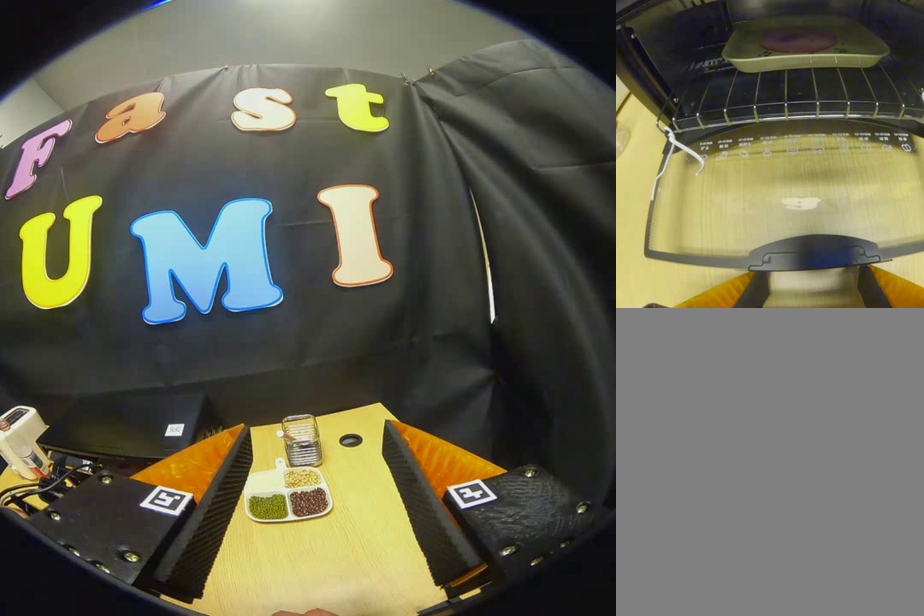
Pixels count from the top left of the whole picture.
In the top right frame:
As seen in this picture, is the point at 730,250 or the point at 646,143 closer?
the point at 730,250

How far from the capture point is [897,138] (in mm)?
185

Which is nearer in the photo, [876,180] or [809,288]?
[809,288]

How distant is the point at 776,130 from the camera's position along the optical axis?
210mm

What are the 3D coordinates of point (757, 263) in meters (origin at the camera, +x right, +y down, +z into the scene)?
(-0.012, 0.082, 0.118)

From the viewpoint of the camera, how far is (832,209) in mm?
160

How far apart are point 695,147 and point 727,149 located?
0.134 ft

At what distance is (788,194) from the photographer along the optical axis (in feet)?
0.570

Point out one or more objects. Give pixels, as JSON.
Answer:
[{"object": "pale tray", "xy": [807, 52]}]

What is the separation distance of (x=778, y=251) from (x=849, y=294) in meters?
0.080

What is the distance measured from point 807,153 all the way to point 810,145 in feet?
0.033

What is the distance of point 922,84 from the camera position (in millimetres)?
150

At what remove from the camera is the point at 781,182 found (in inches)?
7.10

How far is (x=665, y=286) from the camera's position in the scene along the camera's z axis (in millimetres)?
146

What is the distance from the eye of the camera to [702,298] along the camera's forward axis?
8.6 cm

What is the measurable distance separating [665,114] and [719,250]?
159 mm

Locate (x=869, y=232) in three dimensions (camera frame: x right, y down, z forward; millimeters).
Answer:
(82, 74, 143)

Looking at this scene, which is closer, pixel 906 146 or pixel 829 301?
pixel 829 301
